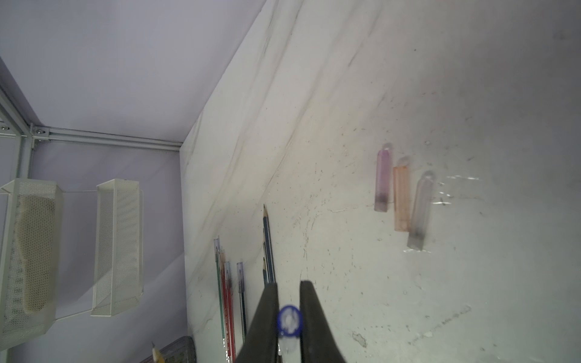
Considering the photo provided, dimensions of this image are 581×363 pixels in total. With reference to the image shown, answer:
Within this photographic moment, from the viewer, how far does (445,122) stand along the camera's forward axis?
14.1 centimetres

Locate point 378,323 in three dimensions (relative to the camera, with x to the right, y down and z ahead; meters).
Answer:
(0.079, 0.117, 0.175)

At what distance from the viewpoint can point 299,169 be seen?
25.6 cm

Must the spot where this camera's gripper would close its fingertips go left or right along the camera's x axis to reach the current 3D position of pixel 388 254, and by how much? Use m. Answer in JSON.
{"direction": "right", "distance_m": 0.084}

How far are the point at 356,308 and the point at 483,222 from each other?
0.12 metres

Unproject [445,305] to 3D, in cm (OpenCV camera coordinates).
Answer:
(10.9, 8.2, 14.0)

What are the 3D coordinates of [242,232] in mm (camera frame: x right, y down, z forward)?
(-81, 94, 371)

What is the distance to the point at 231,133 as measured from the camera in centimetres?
41.5

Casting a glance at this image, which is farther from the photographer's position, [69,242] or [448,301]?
[69,242]

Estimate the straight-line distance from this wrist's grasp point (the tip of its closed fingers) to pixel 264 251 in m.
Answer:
0.22

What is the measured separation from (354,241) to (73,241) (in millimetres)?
791

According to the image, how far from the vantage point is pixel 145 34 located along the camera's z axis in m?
0.38

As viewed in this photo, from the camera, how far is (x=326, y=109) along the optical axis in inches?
8.78

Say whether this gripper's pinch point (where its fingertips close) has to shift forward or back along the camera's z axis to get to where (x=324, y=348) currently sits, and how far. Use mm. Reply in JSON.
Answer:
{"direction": "back", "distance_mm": 36}

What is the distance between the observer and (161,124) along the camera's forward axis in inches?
26.76

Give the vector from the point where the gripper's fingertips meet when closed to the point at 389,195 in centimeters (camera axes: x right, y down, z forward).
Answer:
(8.4, -3.7, 7.2)

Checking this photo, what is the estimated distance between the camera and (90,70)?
1.444ft

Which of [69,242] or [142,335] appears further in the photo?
[142,335]

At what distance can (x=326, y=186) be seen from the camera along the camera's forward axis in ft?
0.73

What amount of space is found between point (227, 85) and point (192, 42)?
0.10m

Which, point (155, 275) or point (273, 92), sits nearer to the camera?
point (273, 92)

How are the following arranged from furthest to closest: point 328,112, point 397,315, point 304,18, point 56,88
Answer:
point 56,88
point 304,18
point 328,112
point 397,315

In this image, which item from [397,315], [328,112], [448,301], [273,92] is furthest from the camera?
[273,92]

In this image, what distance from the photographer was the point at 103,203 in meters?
0.62

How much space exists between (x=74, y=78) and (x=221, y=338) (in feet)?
2.07

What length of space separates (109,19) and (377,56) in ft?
1.48

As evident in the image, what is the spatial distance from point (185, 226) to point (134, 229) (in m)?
0.15
